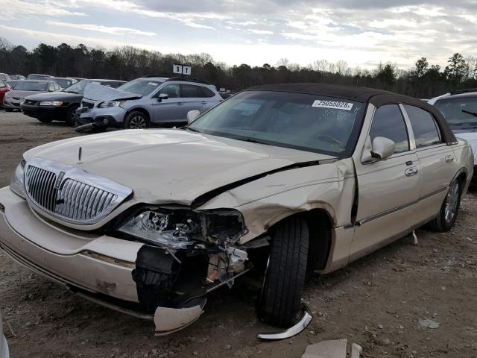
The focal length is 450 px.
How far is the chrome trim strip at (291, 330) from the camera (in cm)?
295.7
